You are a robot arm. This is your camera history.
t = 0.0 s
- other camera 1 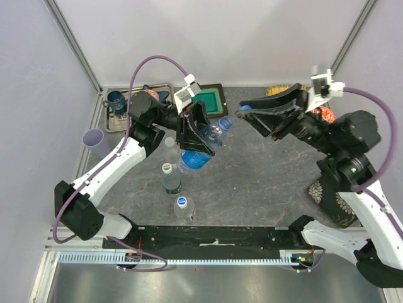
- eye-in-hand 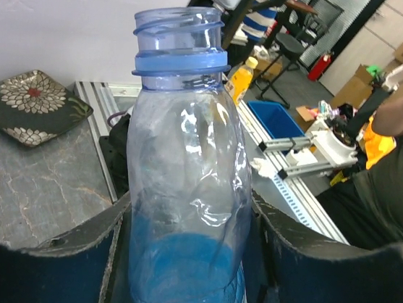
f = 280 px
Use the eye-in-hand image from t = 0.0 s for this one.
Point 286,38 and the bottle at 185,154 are 297 centimetres apart.
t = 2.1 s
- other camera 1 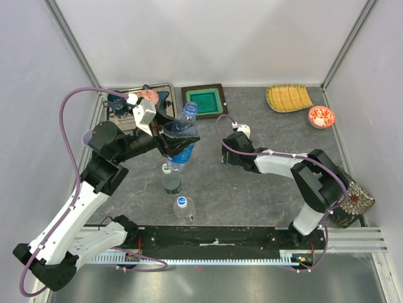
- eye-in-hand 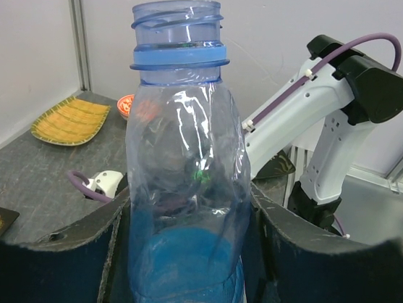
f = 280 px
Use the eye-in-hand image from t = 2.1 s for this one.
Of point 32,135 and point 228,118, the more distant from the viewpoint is point 32,135.
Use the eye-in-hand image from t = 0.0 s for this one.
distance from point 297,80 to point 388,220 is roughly 310 centimetres
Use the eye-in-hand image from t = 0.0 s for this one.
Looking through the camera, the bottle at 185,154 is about 9 centimetres away.
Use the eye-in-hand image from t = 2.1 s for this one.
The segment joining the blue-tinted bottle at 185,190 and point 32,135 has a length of 80 centimetres.
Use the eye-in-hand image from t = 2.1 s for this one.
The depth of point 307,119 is 36 centimetres.
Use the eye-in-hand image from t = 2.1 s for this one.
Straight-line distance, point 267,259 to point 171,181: 4 centimetres.
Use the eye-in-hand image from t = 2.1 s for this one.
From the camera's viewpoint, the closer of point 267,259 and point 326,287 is point 326,287.
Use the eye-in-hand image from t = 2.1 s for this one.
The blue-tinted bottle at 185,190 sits 9 centimetres from the camera.
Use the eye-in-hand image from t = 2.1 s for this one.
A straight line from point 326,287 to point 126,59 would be 93 centimetres long.
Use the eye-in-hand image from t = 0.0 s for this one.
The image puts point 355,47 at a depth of 357 centimetres.
